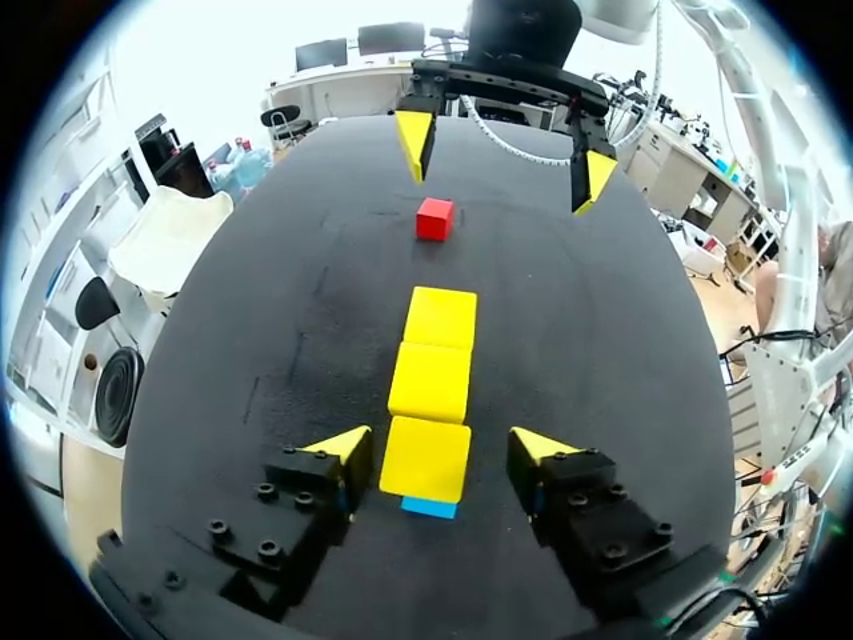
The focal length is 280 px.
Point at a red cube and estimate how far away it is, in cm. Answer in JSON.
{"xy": [433, 226], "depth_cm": 26.6}
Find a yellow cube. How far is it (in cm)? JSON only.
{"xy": [424, 463], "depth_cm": 9.6}
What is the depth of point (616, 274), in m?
0.273
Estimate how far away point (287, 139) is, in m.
1.502
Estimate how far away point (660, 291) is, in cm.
26.5
